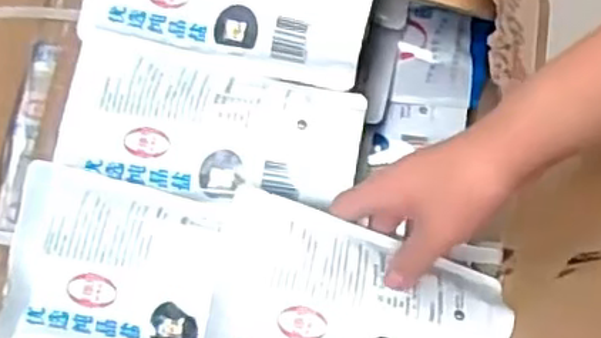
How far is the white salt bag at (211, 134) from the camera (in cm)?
57.3
